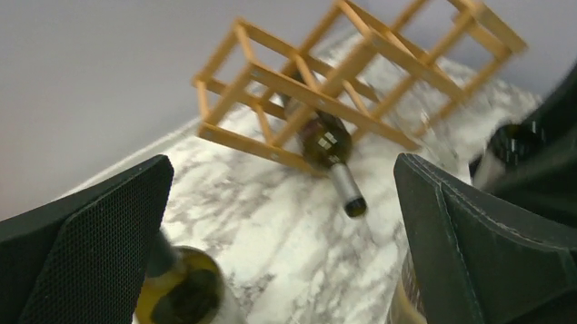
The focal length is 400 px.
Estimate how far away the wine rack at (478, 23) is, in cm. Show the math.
Actual span ~ 45.6 cm
Edges: (199, 112), (520, 38)
Span in the image = sqrt((520 - 199)**2 + (112 - 38)**2) = 329 px
Distance from the camera = focal length * actual span / span in the image = 400 * 45.6 / 329 = 55.4 cm
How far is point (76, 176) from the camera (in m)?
0.665
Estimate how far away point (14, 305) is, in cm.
6.7
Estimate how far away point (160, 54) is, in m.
0.667
